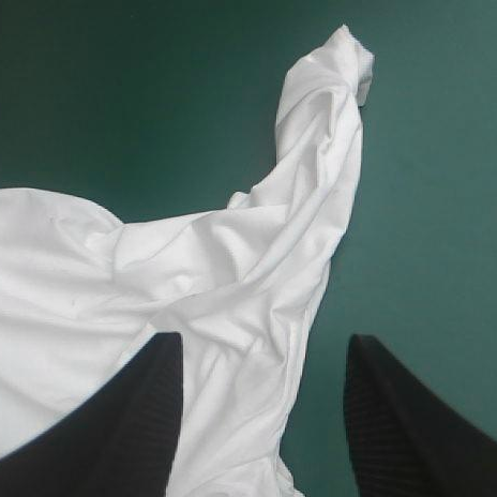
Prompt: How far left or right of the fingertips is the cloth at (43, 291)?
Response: 162mm left

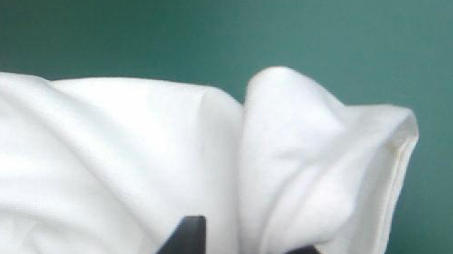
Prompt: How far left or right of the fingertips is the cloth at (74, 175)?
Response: 70mm left

